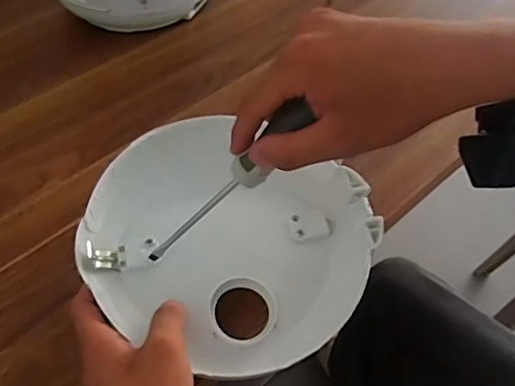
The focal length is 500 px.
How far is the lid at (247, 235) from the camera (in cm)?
38.1
